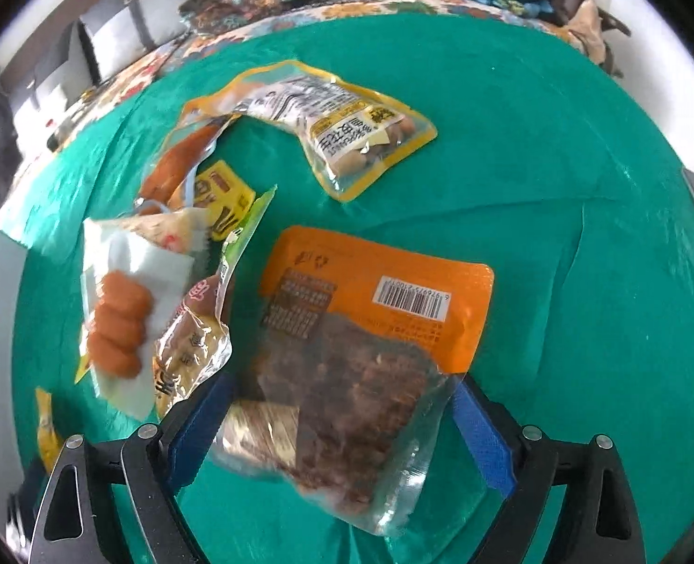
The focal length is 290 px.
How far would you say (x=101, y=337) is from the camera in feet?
0.348

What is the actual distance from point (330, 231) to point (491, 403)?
0.103 m

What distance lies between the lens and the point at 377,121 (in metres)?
0.145

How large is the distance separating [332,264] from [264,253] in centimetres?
3.9

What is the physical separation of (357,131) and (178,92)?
0.267 m

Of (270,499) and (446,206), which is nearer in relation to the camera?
(270,499)

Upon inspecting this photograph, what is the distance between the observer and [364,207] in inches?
5.90

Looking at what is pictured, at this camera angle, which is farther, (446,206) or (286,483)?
(446,206)

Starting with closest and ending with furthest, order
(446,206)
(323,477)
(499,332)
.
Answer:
(323,477) < (499,332) < (446,206)

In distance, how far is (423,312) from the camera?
11.9cm

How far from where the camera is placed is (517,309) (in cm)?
12.3

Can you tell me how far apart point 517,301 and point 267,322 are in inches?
4.74

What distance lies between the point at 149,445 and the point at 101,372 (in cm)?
8.5

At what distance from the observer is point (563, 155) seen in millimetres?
155

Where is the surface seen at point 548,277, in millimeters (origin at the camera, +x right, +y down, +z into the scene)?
(108, -4, 127)

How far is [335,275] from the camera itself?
0.129 m

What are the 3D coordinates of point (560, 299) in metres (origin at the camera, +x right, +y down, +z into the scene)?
(0.113, 0.008, 0.122)

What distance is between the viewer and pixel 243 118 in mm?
193

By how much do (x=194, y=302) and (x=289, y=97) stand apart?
145 millimetres

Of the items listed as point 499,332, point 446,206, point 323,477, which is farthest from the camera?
point 446,206

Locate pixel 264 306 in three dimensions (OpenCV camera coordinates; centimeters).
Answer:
(-3.8, 1.1, 12.9)

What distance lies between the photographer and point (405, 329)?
11.7 centimetres
